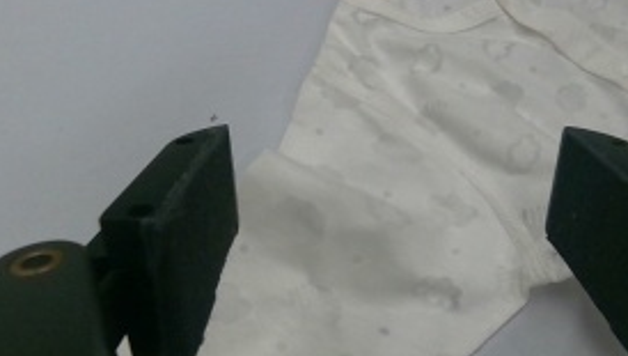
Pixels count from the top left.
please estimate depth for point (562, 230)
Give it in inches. It's about 4.0 inches away.
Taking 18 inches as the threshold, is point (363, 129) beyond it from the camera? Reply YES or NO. NO
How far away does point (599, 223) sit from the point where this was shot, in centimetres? I'd estimate 9.0 centimetres.
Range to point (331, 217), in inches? 7.9 inches or so.
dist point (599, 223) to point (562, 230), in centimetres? Roughly 1.3 centimetres in a straight line.
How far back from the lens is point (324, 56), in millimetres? Depth: 240 millimetres.
